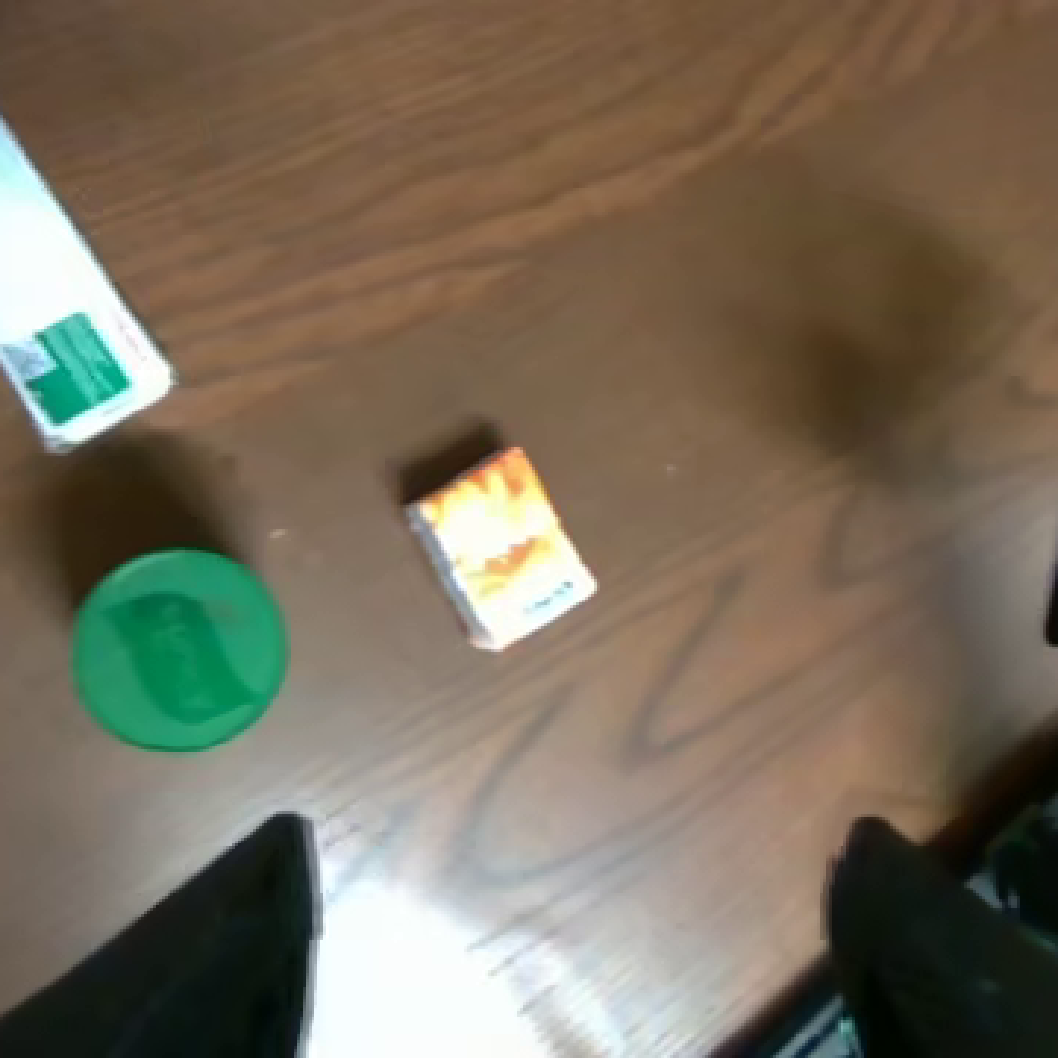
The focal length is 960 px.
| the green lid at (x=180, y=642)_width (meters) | 0.063 |
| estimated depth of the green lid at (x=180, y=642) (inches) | 11.9 |
